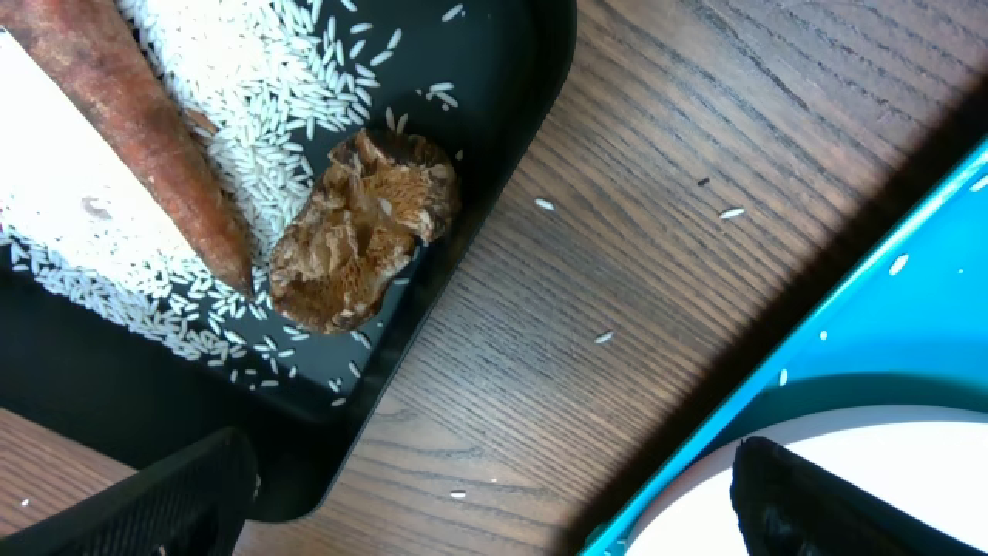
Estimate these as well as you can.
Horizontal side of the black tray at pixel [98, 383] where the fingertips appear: right
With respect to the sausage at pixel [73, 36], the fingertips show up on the right side of the frame.
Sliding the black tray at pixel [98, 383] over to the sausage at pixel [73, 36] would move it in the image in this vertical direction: up.
